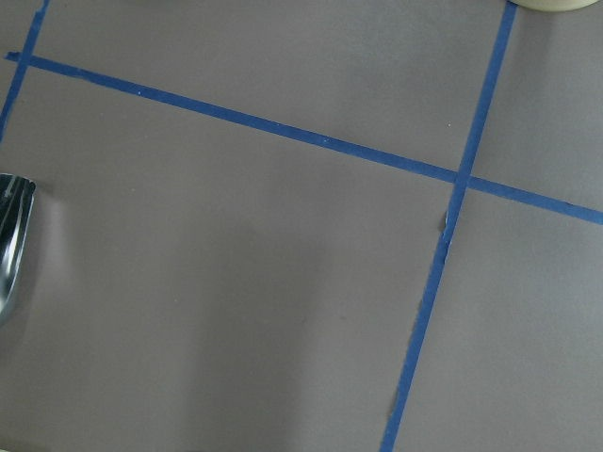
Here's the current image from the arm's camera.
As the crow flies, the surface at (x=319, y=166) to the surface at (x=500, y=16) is 20.1 cm.
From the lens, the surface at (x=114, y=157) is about 38.2 cm away.
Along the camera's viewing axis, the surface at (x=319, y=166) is 37.1 cm out.
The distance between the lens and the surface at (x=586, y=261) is 35.5 cm.
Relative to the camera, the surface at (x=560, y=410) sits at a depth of 35.0 cm.
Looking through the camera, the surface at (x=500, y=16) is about 37.1 cm away.
